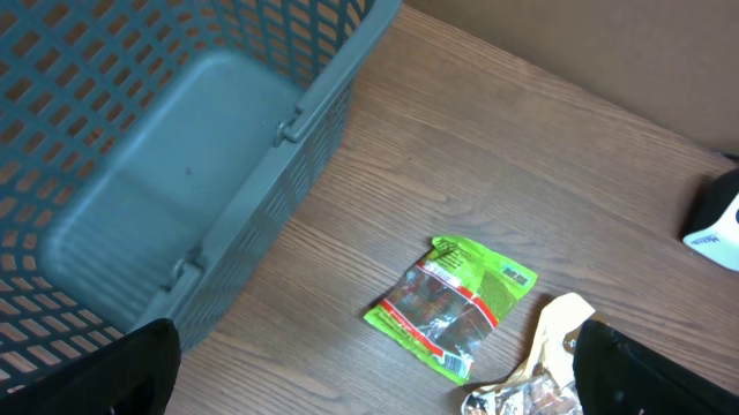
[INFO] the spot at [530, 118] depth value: 54.8 cm.
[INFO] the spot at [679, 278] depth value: 50.3 cm.
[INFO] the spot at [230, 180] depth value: 47.9 cm.
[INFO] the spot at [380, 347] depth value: 46.3 cm.
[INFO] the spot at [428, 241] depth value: 49.7 cm.
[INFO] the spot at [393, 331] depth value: 43.3 cm.
